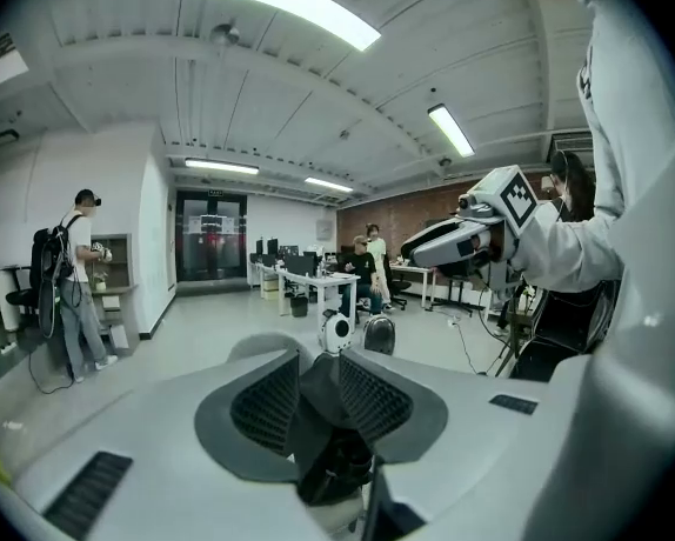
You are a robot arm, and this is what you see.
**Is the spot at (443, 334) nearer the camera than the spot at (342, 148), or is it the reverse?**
the spot at (443, 334)

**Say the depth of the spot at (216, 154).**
2.26 meters

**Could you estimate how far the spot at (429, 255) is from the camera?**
0.18 meters

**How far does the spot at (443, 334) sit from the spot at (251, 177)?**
4.61 meters

